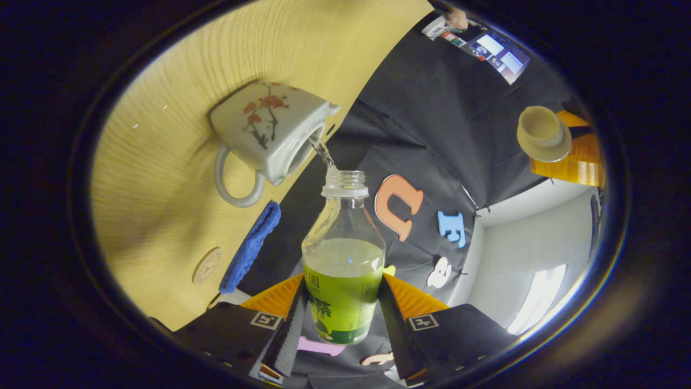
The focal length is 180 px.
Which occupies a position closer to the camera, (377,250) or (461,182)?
(377,250)

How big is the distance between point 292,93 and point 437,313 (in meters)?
0.19

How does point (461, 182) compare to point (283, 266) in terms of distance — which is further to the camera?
point (461, 182)

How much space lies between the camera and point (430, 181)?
107.0cm

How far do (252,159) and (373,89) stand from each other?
98.4 centimetres

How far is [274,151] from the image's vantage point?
0.314 feet

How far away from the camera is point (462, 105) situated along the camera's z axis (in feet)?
2.06

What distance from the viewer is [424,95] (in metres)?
0.69

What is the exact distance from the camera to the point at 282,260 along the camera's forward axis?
1.969ft

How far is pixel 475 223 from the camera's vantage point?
1.33 m

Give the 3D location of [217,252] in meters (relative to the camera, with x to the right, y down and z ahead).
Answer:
(-0.251, 0.117, 0.247)

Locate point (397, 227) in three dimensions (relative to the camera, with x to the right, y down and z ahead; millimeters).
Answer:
(268, 170, 886)

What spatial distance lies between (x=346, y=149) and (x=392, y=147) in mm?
318

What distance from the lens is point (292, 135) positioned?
0.334 ft

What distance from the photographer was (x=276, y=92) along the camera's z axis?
0.10 metres

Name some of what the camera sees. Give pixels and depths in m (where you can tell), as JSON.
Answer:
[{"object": "lid", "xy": [543, 135]}, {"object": "open teapot", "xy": [266, 132], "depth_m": 0.096}, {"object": "bottle", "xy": [343, 254], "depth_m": 0.108}, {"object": "table", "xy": [178, 178]}]

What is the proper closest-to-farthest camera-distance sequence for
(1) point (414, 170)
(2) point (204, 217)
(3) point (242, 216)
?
(2) point (204, 217) → (3) point (242, 216) → (1) point (414, 170)

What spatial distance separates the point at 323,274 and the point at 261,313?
0.05 m
